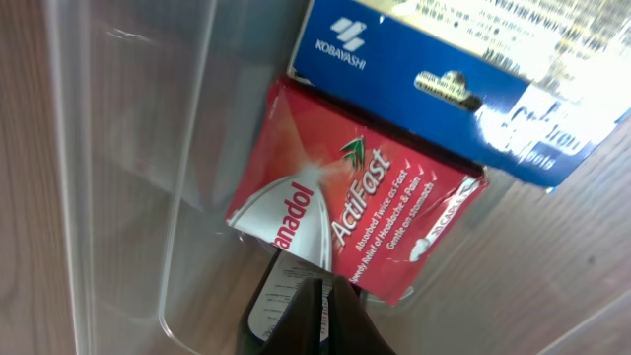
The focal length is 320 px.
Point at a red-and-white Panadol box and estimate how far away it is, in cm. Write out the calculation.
Location: (347, 197)
Edge pixels: (253, 152), (441, 237)
Apparent span = sqrt((441 - 253)^2 + (237 - 152)^2) = 206 px
Physical span ≈ 7.7 cm
Distance = focal length * physical span / apparent span = 320 * 7.7 / 206 = 12.0 cm
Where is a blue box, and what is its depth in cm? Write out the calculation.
Location: (373, 62)
Edge pixels: (301, 34), (589, 153)
Apparent span = sqrt((589 - 301)^2 + (153 - 34)^2) = 312 px
Physical span ≈ 9.8 cm
Distance = focal length * physical span / apparent span = 320 * 9.8 / 312 = 10.1 cm
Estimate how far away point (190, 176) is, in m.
0.185
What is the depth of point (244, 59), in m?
0.146
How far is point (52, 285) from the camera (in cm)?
28.2
